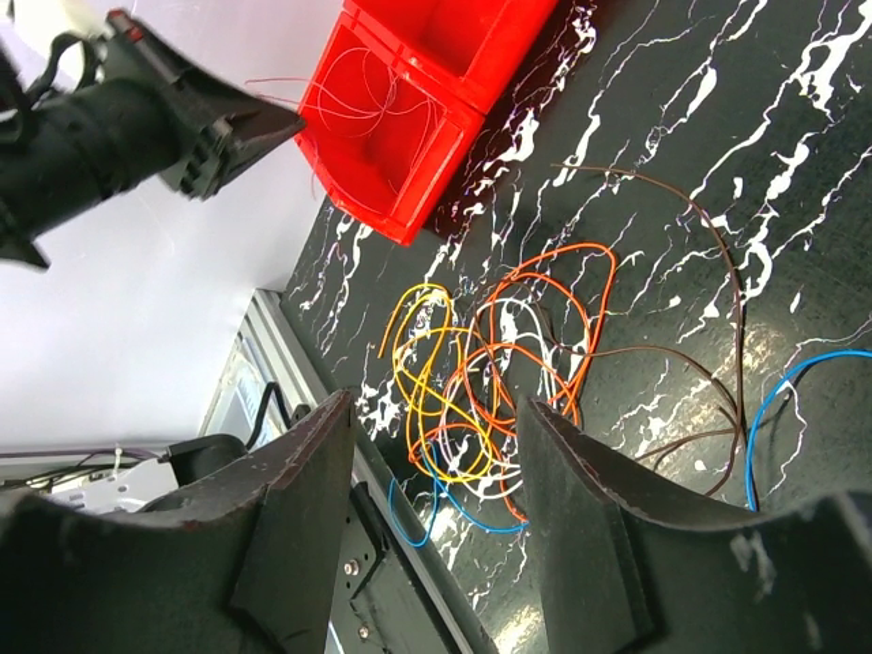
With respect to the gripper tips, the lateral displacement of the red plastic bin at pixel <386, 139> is 5.1 cm left.
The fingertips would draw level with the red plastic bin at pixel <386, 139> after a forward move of 40.2 cm.
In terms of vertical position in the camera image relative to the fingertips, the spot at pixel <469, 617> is further down.
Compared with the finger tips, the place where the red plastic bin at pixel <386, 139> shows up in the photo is higher.
